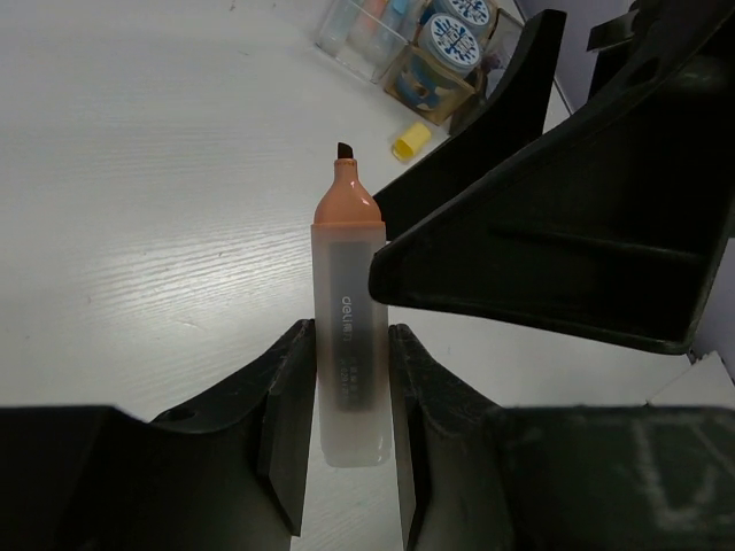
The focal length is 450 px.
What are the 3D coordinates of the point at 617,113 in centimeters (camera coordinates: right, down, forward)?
(5.8, -3.9, 10.4)

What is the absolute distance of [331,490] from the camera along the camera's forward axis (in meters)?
0.310

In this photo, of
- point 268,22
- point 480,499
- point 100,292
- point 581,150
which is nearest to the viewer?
point 480,499

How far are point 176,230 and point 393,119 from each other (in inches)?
9.85

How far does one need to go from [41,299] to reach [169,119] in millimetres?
160

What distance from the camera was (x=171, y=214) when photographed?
320mm

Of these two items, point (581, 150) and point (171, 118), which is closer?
point (581, 150)

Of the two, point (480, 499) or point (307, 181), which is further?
point (307, 181)

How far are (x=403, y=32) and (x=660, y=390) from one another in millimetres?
495

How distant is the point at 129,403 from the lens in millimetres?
270

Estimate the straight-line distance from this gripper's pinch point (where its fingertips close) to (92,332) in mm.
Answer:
206

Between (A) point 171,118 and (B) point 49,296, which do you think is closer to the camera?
(B) point 49,296

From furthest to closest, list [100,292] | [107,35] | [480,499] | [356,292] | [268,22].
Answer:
[268,22] > [107,35] > [100,292] > [356,292] > [480,499]

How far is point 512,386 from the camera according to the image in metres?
0.419

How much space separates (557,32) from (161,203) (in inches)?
10.54

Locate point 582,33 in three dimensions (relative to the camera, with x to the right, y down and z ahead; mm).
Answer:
(311, -364, 653)

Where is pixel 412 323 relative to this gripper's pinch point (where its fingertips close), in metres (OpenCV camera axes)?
(0.042, 0.019, 0.239)

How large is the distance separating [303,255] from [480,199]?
260mm

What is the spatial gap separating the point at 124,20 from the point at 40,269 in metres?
0.214

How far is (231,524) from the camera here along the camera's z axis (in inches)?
2.57

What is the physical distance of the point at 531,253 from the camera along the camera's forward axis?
115mm

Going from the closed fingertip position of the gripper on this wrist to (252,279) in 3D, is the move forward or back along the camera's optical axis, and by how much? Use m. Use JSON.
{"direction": "forward", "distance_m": 0.183}

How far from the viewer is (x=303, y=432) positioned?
112mm

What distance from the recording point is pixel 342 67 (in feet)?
1.470

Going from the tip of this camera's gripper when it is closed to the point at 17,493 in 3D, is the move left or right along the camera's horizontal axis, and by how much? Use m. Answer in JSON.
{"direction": "left", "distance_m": 0.019}

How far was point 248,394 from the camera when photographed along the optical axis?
8.6 centimetres

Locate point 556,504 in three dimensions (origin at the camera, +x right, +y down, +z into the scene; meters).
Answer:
(0.013, 0.015, 0.030)
